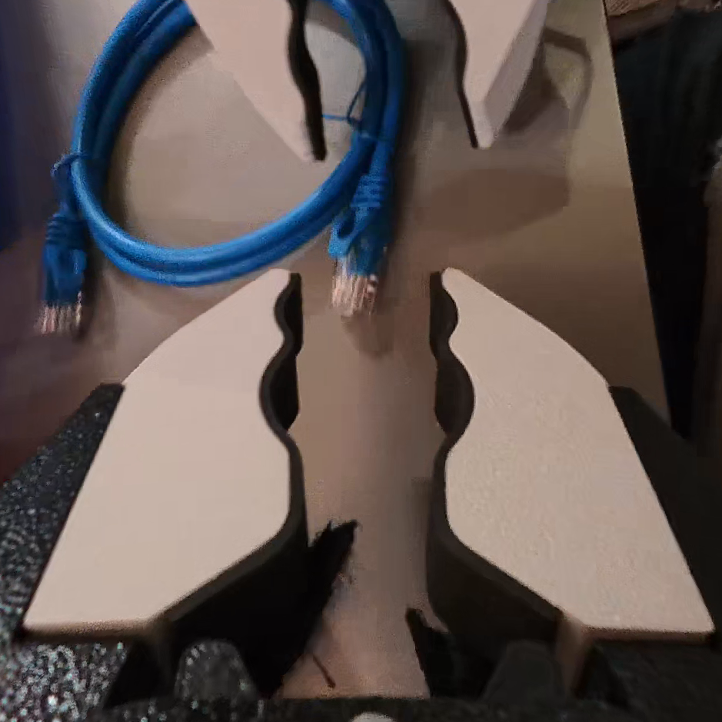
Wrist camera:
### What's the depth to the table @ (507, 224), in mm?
about 170 mm

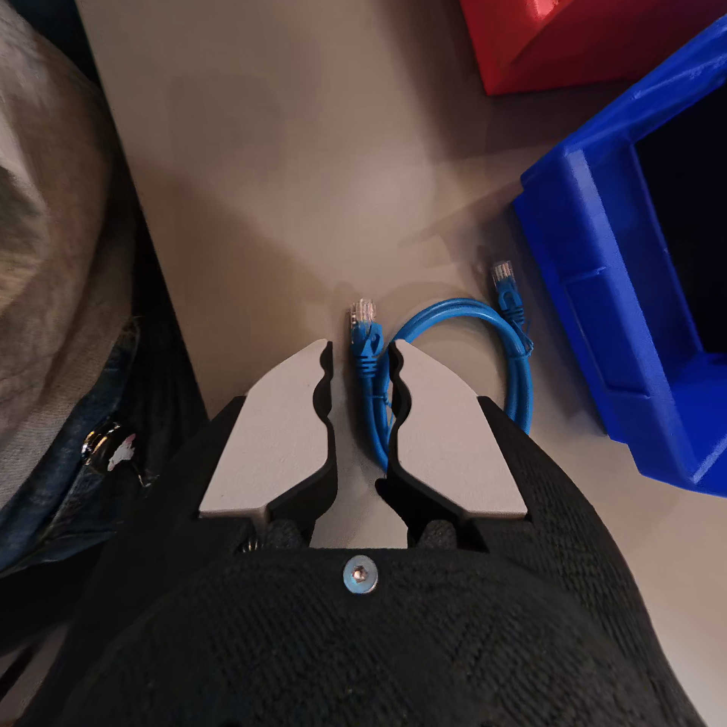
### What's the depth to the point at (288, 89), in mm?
about 153 mm

